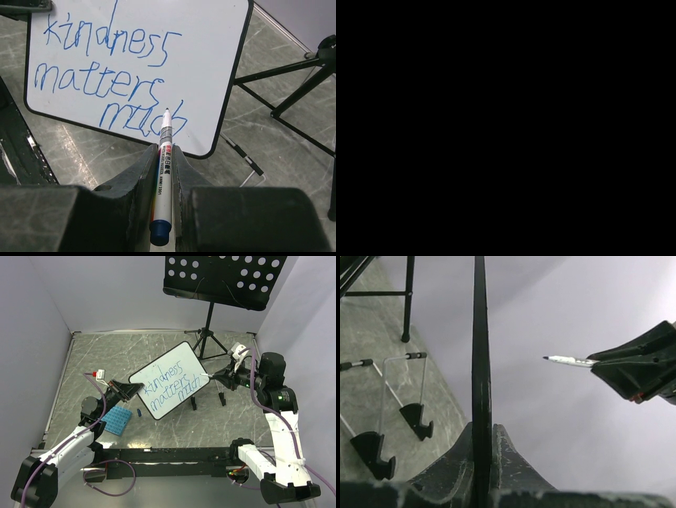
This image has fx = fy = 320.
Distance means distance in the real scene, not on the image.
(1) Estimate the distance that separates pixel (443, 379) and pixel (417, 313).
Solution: roughly 0.204 m
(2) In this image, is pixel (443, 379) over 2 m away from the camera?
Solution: no
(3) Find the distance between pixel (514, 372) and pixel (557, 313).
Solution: roughly 0.187 m
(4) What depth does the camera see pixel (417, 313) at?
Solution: roughly 0.869 m
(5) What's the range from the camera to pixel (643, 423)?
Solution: roughly 0.796 m
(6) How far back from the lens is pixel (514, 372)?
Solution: roughly 0.838 m
